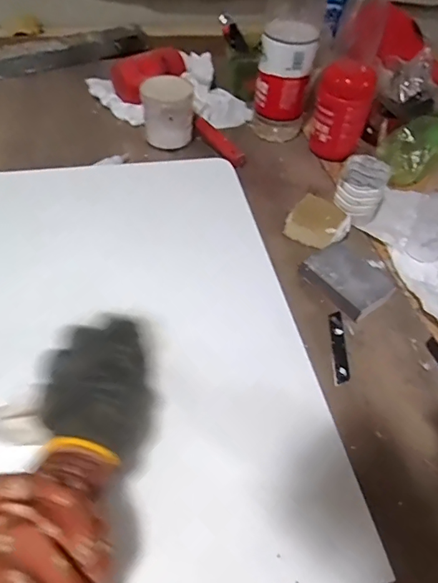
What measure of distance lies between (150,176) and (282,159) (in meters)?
0.249

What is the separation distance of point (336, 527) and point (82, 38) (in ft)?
3.286

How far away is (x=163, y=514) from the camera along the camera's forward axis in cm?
33.8

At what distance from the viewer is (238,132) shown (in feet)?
2.553

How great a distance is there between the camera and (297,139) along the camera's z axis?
794 millimetres

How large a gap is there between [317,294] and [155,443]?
284mm

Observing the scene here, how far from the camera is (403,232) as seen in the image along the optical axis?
25.02 inches

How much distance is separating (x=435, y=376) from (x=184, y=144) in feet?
1.736

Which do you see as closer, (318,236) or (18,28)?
(318,236)

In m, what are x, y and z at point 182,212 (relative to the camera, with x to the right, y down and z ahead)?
(-0.047, -0.103, 0.581)

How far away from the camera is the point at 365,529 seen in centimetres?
34.1

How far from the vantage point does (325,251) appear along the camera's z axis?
579mm

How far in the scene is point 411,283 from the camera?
57.1cm

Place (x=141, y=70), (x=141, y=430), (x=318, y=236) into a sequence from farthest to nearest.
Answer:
(x=141, y=70)
(x=318, y=236)
(x=141, y=430)

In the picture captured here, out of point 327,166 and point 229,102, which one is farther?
point 229,102

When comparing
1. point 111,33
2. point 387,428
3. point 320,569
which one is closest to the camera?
point 320,569

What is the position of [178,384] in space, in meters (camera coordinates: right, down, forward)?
(-0.038, 0.088, 0.420)

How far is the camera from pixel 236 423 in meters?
0.401

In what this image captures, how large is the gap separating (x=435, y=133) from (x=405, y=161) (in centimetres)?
7.0

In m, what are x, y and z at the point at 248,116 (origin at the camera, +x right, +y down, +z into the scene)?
(0.055, -0.327, 0.830)

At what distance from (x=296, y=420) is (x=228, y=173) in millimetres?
363

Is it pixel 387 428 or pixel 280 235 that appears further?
pixel 280 235

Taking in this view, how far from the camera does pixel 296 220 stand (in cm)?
59.5
